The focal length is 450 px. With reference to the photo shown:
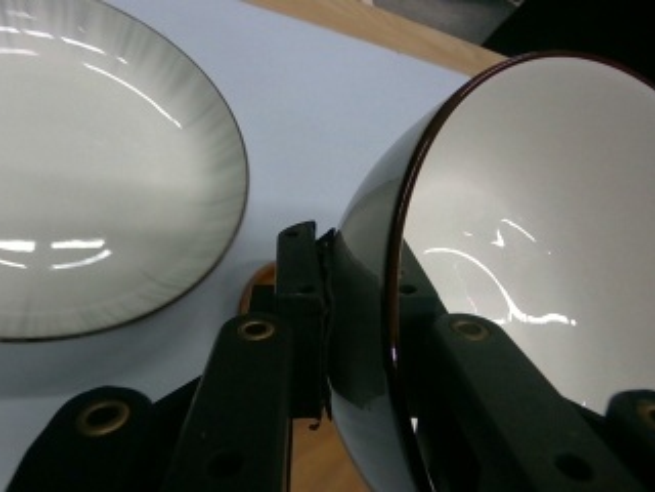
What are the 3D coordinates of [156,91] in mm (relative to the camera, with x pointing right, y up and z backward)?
(-93, 84, -235)

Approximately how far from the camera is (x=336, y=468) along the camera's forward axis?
0.683 feet

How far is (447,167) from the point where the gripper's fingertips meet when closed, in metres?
0.07

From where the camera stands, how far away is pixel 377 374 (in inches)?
2.98

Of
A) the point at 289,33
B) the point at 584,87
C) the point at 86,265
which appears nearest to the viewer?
the point at 584,87

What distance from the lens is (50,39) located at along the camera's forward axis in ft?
0.70

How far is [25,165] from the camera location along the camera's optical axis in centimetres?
19.1

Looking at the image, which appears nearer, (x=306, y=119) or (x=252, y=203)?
(x=252, y=203)

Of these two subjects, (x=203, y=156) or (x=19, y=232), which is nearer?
(x=19, y=232)

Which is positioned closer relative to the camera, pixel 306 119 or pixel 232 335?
pixel 232 335

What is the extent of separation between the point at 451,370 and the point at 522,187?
126 millimetres

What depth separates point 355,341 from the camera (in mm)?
83

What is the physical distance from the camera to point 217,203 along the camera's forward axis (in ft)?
0.71

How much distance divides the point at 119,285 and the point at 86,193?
0.163ft

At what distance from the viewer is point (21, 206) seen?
0.598ft

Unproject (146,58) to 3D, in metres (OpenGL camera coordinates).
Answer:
(-0.098, 0.101, -0.232)

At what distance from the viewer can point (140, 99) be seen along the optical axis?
0.23 metres

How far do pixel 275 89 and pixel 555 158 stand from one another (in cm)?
20.2

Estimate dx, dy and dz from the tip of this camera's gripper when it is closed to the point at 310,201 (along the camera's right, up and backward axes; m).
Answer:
(-0.012, 0.035, -0.163)

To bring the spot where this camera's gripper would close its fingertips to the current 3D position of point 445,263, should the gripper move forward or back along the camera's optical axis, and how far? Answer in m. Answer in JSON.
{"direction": "forward", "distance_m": 0.061}

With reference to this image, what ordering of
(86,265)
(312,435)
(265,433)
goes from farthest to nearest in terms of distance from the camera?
(312,435) → (86,265) → (265,433)

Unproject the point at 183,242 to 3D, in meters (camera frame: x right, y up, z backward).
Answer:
(-0.068, 0.001, -0.205)

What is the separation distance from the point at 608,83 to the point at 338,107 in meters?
0.23

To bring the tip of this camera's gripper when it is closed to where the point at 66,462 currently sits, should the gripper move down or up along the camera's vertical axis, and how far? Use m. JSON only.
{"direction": "down", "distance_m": 0.018}

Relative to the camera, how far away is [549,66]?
114 mm

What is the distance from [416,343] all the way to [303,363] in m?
0.02

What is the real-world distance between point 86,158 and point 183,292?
0.09 m
